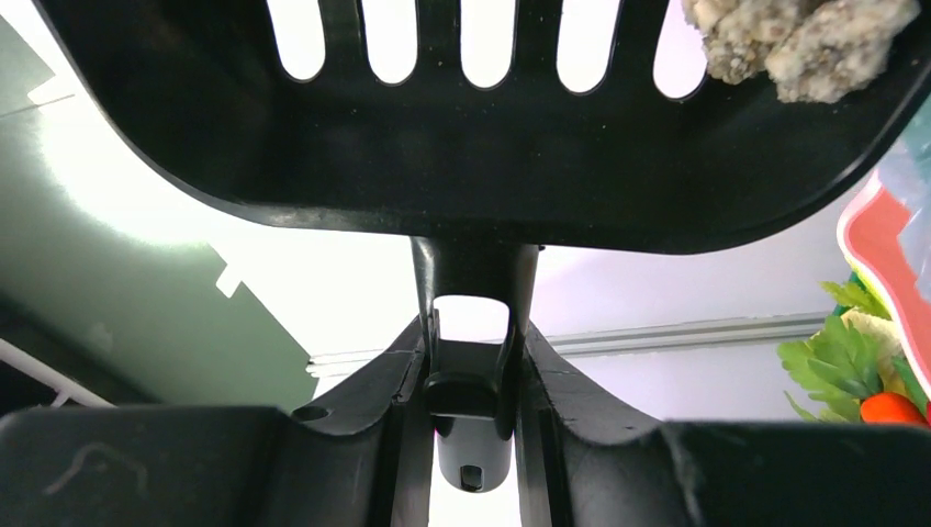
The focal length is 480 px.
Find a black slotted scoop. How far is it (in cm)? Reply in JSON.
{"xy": [615, 167], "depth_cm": 7.4}
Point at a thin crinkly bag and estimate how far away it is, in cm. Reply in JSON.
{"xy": [906, 161], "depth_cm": 10.6}
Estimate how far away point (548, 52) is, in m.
0.074
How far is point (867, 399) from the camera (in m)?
0.469
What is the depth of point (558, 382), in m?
0.093
